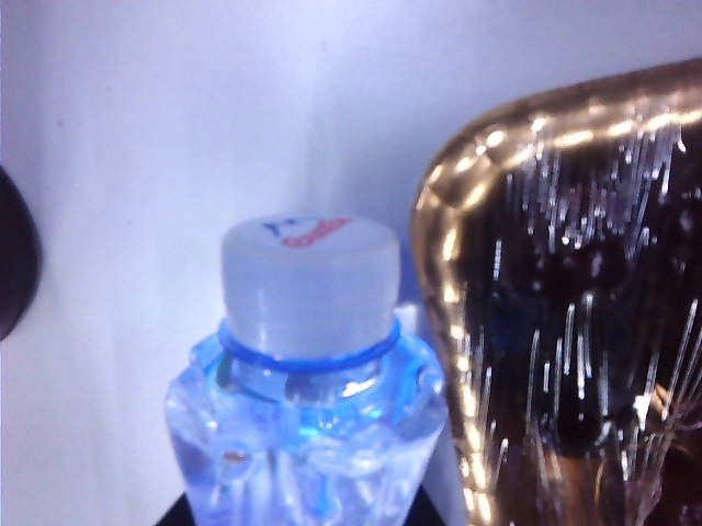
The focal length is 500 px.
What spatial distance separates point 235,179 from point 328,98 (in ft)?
0.097

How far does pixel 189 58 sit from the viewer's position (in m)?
0.114

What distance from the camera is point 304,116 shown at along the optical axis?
0.115 metres

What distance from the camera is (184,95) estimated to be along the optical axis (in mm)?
116

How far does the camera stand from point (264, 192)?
0.121 metres

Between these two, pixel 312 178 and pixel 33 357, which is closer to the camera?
pixel 312 178

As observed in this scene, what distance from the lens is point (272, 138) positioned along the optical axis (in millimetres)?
117

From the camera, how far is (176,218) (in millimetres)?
125

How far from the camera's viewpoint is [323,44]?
4.34 inches

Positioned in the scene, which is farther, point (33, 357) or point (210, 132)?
point (33, 357)

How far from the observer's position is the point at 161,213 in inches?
4.92

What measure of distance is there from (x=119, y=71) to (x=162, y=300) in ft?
0.186

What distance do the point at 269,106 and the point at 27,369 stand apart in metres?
0.103

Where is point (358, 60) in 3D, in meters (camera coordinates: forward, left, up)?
(0.110, 0.000, 0.044)

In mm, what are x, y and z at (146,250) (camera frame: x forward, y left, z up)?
(128, 54, 3)

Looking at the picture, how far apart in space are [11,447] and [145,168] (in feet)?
0.332
